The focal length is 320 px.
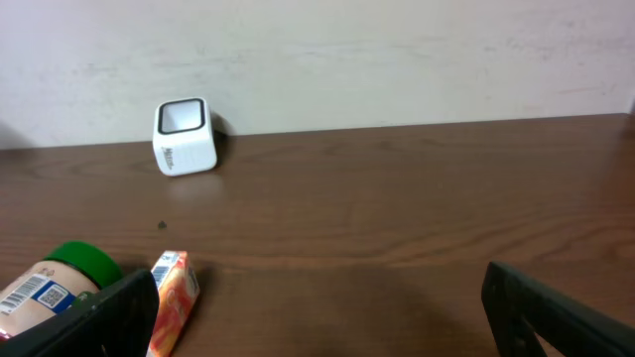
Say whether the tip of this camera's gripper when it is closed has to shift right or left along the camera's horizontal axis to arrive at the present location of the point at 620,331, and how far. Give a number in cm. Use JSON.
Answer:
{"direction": "right", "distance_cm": 5.8}

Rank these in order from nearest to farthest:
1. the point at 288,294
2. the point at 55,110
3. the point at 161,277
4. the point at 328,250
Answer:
the point at 161,277, the point at 288,294, the point at 328,250, the point at 55,110

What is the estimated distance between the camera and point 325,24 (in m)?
0.500

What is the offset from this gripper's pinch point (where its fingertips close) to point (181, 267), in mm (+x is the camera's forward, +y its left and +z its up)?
(167, 109, -39)

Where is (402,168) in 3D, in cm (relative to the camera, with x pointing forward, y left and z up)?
(46.0, -12.5, 1.3)

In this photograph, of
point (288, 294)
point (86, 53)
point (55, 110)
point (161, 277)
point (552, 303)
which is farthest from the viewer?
point (55, 110)

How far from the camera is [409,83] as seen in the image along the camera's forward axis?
1.790 ft

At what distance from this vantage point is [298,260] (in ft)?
1.064

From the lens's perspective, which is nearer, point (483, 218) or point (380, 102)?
point (483, 218)

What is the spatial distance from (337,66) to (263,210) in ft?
0.923

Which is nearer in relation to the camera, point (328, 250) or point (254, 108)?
point (328, 250)

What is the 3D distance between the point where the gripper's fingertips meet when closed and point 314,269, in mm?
224

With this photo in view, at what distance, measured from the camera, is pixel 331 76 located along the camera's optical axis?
0.543 metres

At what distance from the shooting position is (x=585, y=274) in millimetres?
283

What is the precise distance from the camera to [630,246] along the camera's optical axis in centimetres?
30.7

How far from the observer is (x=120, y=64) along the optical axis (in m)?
0.543

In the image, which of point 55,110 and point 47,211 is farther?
point 55,110

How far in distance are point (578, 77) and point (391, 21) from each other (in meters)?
0.334

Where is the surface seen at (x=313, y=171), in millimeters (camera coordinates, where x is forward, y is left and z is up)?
(474, 2, 9)

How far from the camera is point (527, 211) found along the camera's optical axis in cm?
36.0

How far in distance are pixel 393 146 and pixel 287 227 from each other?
243 mm

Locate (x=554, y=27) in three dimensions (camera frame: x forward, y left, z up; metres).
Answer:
(0.493, -0.371, 0.232)

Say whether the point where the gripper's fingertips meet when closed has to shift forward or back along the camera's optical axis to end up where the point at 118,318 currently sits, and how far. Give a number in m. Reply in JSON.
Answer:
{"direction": "back", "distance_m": 0.022}

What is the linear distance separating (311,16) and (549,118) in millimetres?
451

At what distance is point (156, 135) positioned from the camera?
0.472m

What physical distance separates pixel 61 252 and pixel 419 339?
0.300 metres

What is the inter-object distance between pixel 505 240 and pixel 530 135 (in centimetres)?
28.0
